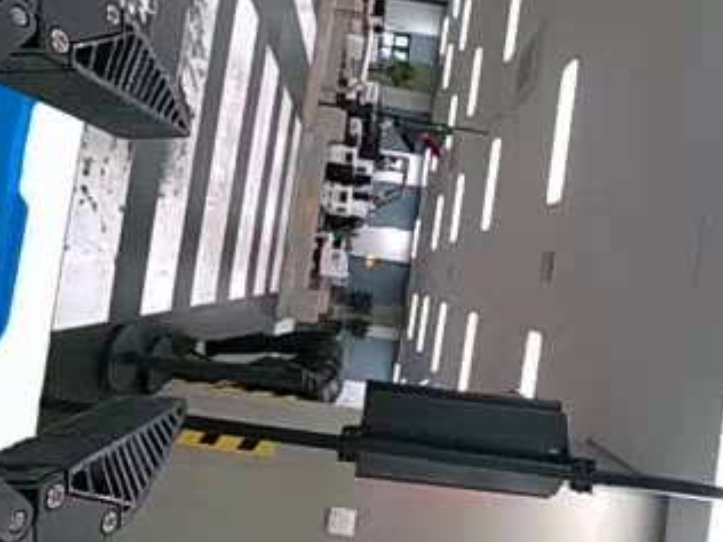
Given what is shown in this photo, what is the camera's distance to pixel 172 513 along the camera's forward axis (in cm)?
232.2

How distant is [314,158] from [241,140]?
3.649 metres

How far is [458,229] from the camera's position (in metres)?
8.380

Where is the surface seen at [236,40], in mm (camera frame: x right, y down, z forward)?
(-848, -1574, 3345)

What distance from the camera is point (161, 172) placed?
2521 mm

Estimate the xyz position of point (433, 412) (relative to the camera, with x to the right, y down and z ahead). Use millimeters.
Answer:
(246, 484, 1689)

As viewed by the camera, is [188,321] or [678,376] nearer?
[678,376]

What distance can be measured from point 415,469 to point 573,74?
4027mm

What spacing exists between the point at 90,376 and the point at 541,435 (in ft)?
6.019

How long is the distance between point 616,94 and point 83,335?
12.074 ft

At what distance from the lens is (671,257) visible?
2.591 meters

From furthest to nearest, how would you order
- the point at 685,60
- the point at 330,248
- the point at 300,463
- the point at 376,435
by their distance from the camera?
the point at 330,248
the point at 685,60
the point at 300,463
the point at 376,435

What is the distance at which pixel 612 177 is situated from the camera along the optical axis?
134.30 inches

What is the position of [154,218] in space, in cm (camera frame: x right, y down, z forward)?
(-105.5, -26.9, 252.2)

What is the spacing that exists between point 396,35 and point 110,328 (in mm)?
10294

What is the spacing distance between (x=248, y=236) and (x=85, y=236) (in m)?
2.633

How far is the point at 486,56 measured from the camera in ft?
26.818

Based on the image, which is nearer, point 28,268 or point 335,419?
point 28,268

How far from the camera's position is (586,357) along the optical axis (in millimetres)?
3381

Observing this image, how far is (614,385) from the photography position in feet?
9.699

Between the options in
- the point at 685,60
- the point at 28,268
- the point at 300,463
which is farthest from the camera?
the point at 685,60

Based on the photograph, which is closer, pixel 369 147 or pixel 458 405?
pixel 458 405

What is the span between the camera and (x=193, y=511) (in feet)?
7.621
